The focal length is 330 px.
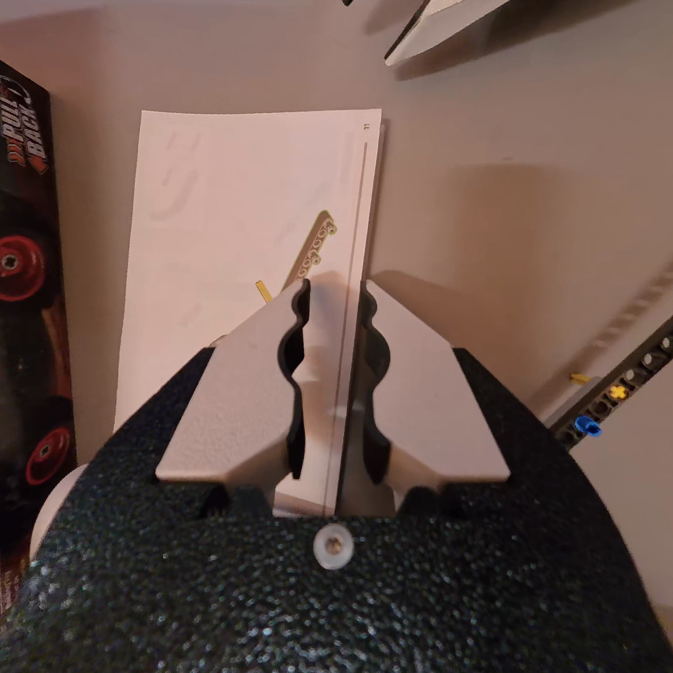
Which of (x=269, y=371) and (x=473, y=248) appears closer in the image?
(x=269, y=371)

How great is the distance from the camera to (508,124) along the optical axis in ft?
0.49

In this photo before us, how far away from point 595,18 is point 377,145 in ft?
0.36

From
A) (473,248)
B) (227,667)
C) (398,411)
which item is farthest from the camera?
(473,248)

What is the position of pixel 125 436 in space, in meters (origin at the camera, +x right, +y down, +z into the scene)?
(-0.045, 0.021, 0.072)

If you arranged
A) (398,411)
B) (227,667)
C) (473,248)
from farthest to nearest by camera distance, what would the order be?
(473,248), (398,411), (227,667)

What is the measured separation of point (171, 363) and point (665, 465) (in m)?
0.24

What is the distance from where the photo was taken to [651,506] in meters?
0.16

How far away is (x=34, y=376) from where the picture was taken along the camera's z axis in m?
0.17

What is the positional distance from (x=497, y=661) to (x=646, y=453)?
0.17 metres

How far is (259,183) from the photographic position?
6.49 inches

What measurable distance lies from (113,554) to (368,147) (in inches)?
6.71

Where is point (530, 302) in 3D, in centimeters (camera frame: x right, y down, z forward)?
(9.2, -1.7, 15.7)

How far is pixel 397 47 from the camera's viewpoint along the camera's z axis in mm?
128

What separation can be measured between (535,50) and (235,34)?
145mm

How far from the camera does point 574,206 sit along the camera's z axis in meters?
0.15

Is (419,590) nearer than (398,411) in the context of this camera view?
Yes

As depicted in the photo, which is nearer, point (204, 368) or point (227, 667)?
point (227, 667)

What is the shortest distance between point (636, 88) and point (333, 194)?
0.14 m

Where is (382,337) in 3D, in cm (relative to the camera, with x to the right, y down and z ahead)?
(1.4, 0.0, 10.0)

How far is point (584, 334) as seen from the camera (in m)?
0.15

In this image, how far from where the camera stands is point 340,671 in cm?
4.1

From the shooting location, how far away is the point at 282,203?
0.17m
